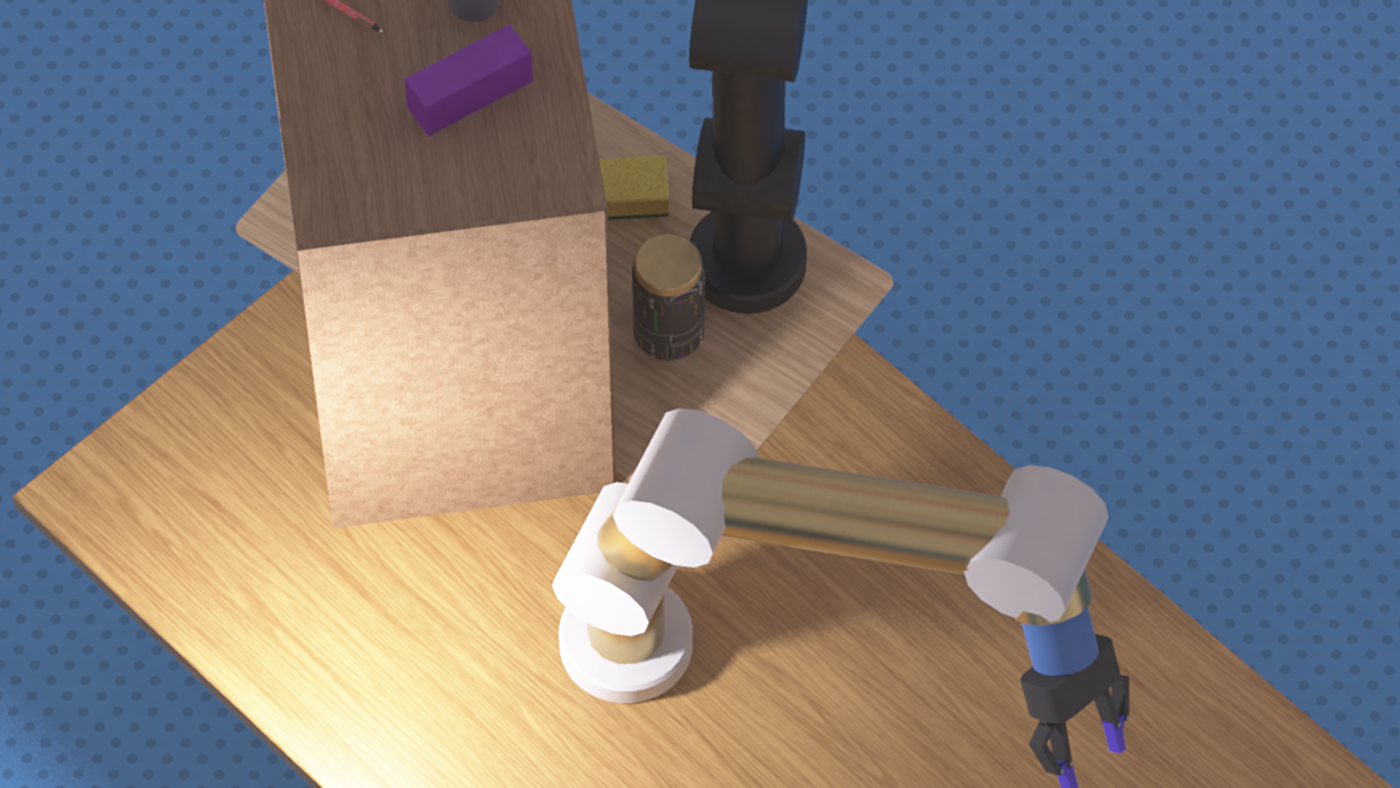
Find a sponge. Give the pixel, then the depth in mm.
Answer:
(635, 187), 5635 mm

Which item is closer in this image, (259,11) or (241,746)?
(241,746)

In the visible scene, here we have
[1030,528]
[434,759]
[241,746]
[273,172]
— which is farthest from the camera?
[273,172]

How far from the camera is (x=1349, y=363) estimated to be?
6.340 metres

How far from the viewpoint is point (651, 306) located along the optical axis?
5.466m

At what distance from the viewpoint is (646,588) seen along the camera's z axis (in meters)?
5.161

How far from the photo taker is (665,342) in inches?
217.39

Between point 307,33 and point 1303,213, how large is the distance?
179.1 centimetres

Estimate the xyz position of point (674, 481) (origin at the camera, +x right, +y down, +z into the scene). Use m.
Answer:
(-0.025, 0.087, 4.971)

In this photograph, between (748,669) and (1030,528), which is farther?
(748,669)

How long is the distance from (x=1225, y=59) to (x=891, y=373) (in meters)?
1.206

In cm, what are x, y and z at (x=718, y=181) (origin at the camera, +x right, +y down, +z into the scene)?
(2.0, -22.9, 541.7)

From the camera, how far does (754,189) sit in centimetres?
541.5

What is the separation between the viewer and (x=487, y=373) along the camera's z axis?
17.149 ft

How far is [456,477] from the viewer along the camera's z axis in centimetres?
539.9

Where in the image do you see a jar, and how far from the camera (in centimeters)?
(668, 297), 544.9 centimeters

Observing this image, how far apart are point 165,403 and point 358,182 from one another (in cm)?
61.5

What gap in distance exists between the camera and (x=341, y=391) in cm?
521.3

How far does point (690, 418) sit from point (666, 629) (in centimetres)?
40.7
